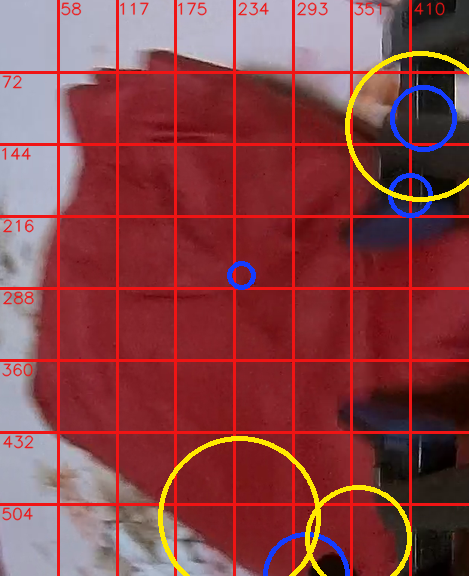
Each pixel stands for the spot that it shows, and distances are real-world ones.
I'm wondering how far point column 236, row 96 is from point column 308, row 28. Roughly 0.106 meters
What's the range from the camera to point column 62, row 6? Roughly 0.396 meters
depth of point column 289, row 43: Roughly 0.272 meters
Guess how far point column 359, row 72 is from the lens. Roughly 0.250 meters
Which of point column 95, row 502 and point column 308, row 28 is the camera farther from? Point column 95, row 502
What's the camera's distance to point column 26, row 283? Roughly 0.522 meters
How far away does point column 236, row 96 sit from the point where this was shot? Roughly 0.186 meters
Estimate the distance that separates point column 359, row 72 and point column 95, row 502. Roughly 0.456 meters
